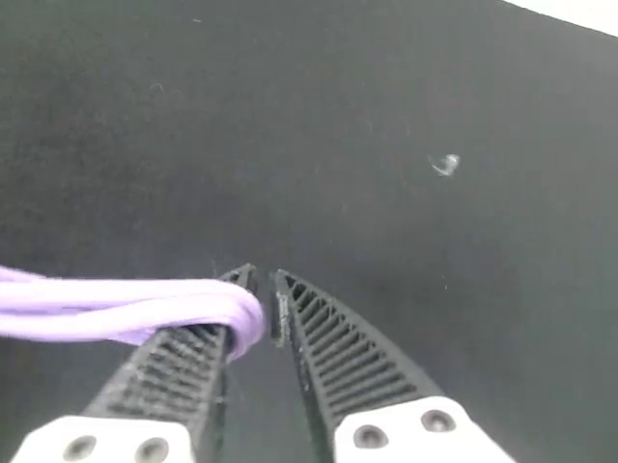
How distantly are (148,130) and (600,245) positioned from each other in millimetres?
315

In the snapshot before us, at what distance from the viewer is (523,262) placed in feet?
0.957

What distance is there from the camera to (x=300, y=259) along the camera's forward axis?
0.249m

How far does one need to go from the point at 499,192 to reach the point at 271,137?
0.162m

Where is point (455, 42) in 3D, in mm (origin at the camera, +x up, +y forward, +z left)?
(144, 333, -106)

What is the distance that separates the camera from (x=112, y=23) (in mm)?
262

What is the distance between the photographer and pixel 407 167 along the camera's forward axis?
0.944ft

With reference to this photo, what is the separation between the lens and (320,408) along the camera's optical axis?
8.8 cm

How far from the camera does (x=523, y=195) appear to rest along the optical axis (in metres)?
0.309

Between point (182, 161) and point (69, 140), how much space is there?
0.059 m

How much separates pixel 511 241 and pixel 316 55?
182 millimetres

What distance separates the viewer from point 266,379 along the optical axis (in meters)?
0.227

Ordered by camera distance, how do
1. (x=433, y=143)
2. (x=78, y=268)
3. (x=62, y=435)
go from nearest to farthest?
1. (x=62, y=435)
2. (x=78, y=268)
3. (x=433, y=143)

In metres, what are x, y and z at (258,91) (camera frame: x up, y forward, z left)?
(0.089, 0.274, 0.037)

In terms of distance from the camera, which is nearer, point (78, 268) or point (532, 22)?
point (78, 268)

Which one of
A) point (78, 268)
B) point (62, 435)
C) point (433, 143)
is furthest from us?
point (433, 143)

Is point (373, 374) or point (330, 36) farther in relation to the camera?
point (330, 36)

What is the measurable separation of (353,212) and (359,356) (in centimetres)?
17.4

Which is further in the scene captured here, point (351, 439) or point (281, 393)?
point (281, 393)

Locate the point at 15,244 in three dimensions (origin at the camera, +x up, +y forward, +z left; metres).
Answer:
(-0.006, 0.213, 0.147)

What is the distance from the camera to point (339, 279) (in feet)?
0.827

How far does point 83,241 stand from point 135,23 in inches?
5.50

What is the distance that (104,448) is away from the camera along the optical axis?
0.236ft
